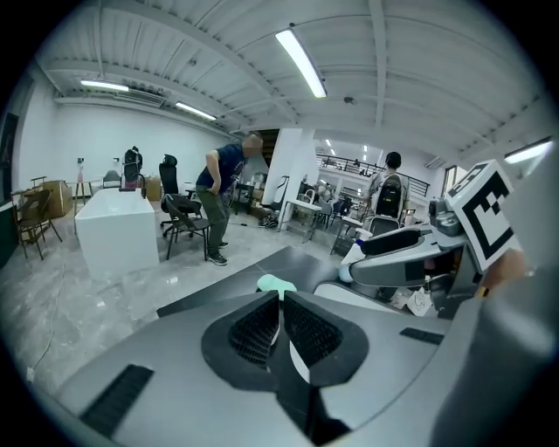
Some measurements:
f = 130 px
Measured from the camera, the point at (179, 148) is 331.9 cm away.
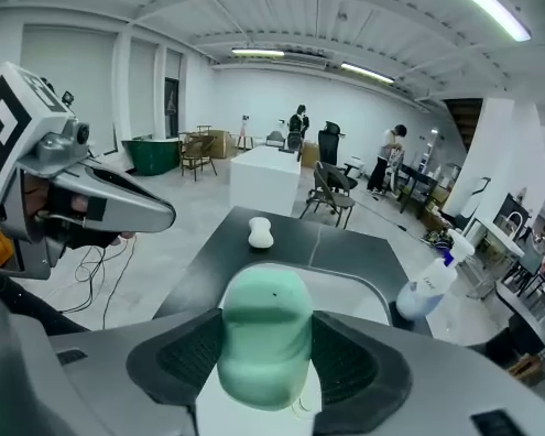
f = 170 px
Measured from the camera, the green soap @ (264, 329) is 7.7 cm away.
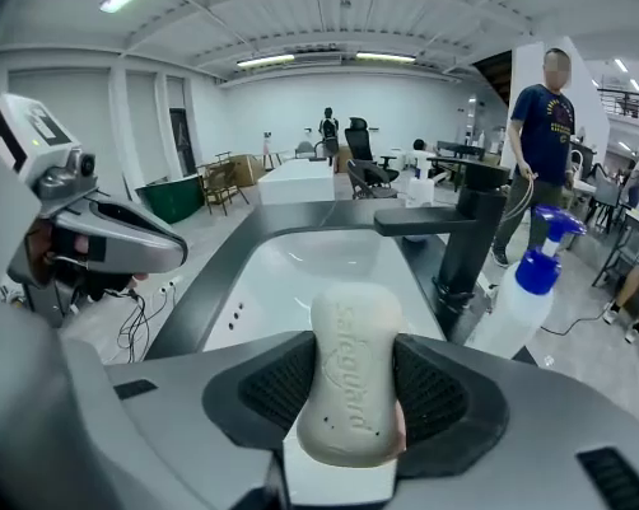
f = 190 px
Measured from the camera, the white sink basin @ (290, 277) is 44.4 cm away.
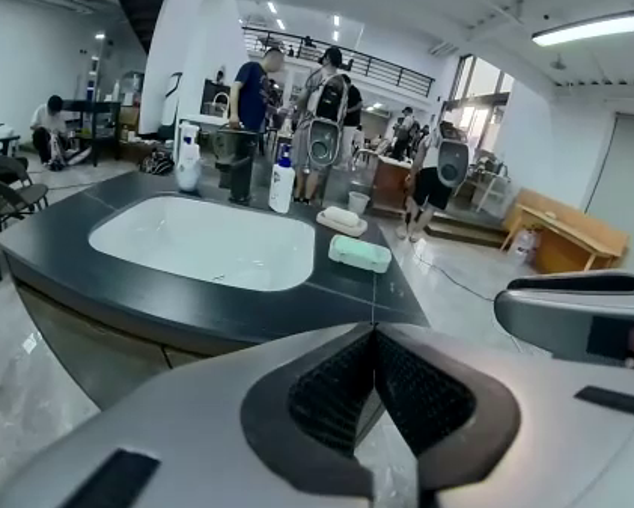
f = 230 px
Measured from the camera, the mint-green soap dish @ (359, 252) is 43.7 cm away.
